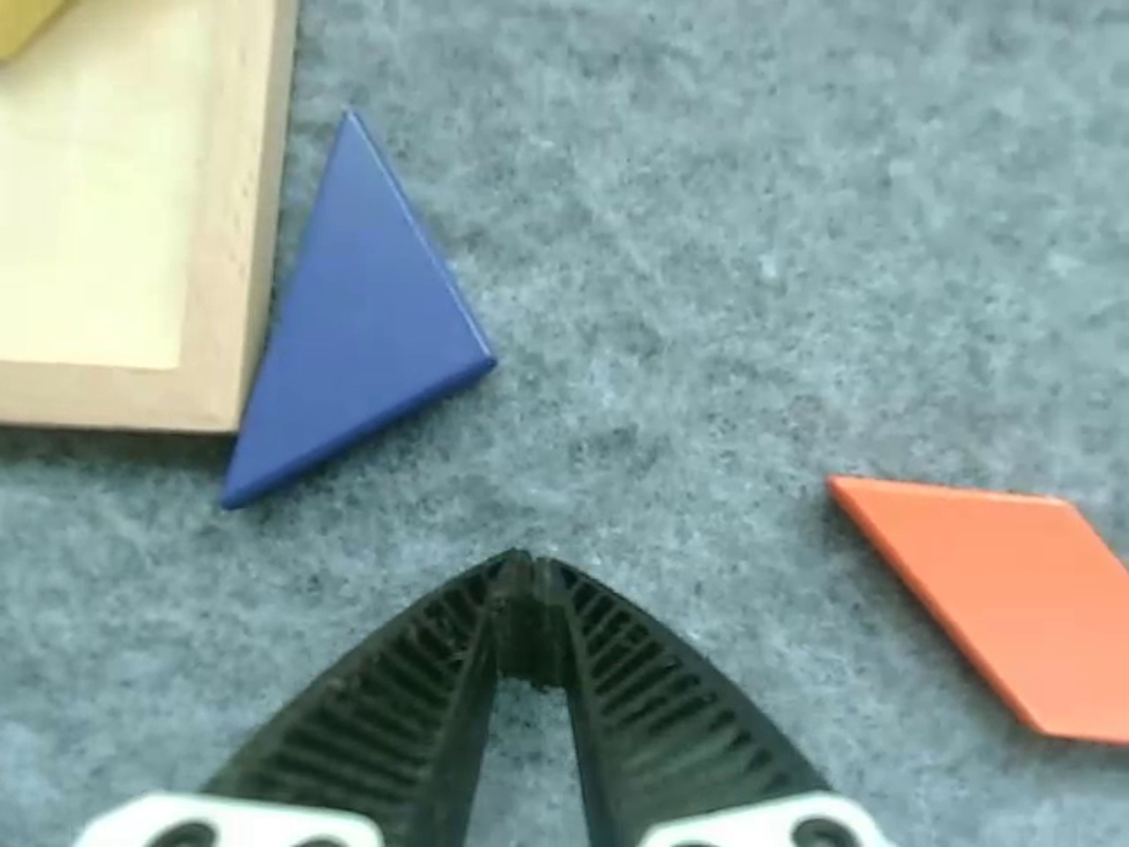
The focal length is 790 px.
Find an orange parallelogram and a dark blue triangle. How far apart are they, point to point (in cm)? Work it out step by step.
Orange parallelogram: at (1009, 599), depth: about 12.1 cm
Dark blue triangle: at (350, 318), depth: about 12.3 cm
Difference in the image plane: about 11.0 cm
Depth difference = 12.3 - 12.1 = 0.2 cm
Total distance = sqrt(difference in the image plane^2 + depth difference^2) = sqrt(11.0^2 + 0.2^2) = 11.0 cm
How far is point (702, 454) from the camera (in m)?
0.131
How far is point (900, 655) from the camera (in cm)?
12.9
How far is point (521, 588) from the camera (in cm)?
11.1
